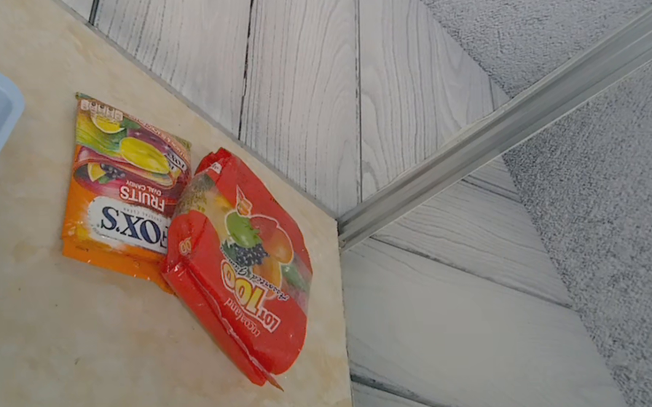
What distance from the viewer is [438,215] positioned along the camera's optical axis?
2.137 feet

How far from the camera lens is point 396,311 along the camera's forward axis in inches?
24.29

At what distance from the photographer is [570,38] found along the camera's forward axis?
0.586m

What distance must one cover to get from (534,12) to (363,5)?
174 mm

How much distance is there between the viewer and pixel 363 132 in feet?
2.071

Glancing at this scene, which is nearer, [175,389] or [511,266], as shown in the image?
[175,389]

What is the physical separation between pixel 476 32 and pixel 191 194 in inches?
14.24

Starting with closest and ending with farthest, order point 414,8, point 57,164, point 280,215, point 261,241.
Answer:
point 57,164 → point 261,241 → point 280,215 → point 414,8

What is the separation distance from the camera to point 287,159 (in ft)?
2.107

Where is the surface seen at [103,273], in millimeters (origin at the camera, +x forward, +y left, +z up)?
(352, 170, -51)

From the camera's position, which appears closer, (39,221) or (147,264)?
(39,221)

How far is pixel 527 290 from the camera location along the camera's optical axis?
0.543 meters

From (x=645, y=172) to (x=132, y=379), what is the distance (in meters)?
0.479

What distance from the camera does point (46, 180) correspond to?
13.62 inches

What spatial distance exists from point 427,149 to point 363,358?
247 mm

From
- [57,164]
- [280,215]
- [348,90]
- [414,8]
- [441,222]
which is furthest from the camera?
[441,222]

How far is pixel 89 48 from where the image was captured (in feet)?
1.479

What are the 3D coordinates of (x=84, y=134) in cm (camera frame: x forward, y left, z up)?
(37.6, 20.3, 5.2)

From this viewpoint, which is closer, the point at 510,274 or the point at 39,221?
the point at 39,221

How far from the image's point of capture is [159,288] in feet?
1.284

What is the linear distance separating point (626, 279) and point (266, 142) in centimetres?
36.4

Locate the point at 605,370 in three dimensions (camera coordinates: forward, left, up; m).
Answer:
(0.474, -0.211, -0.119)

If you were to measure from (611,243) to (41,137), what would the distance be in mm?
506
